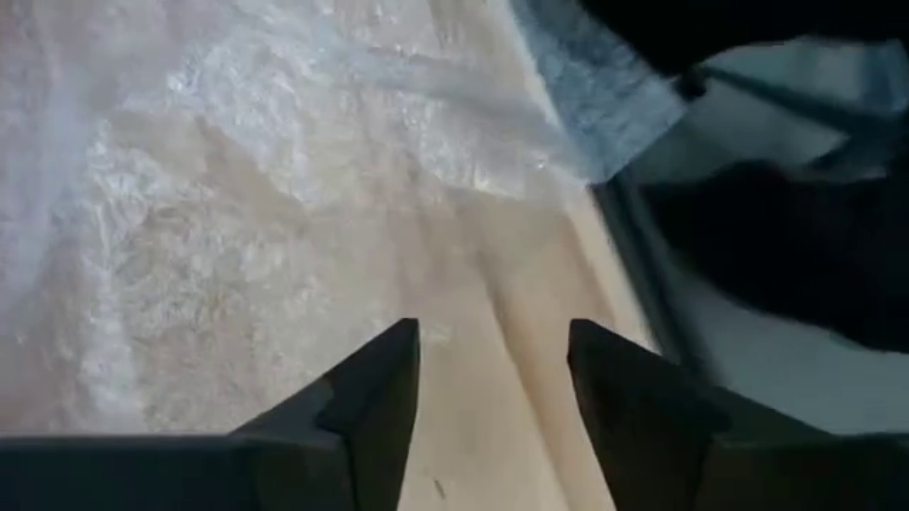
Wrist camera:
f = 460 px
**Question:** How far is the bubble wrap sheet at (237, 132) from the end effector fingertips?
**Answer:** 15 centimeters.

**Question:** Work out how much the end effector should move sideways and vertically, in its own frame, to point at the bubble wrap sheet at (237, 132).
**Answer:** Left 10 centimeters and up 4 centimeters.

